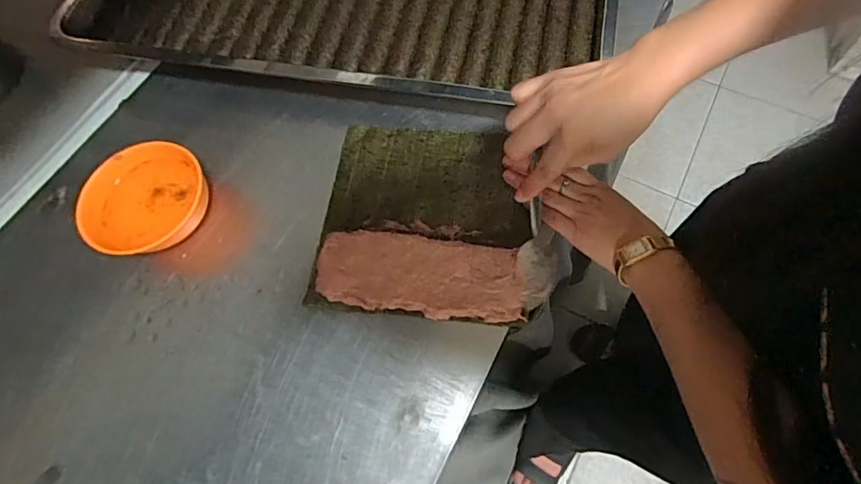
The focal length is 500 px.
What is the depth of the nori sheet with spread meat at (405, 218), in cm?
46.2
